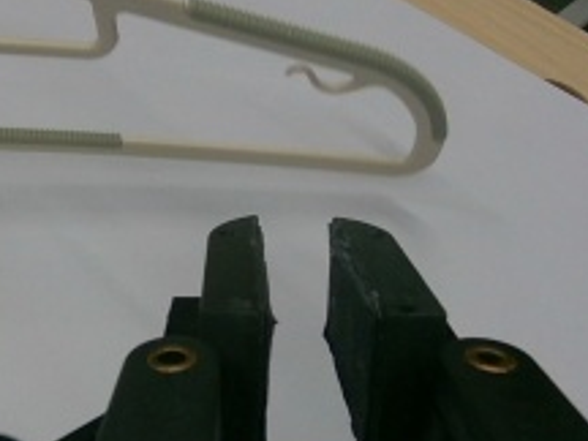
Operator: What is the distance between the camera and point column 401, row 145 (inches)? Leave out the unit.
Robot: 11.9
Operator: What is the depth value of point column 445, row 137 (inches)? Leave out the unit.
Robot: 12.0
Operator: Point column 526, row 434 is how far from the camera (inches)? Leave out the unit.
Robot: 2.3
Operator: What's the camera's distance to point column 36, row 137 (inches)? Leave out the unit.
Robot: 10.8
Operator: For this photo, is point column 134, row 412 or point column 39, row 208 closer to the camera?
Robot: point column 134, row 412
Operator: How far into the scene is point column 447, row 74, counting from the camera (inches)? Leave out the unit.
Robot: 13.2
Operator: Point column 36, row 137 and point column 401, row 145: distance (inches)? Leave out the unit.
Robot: 7.0
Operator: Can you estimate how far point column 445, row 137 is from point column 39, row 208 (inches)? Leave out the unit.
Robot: 7.8
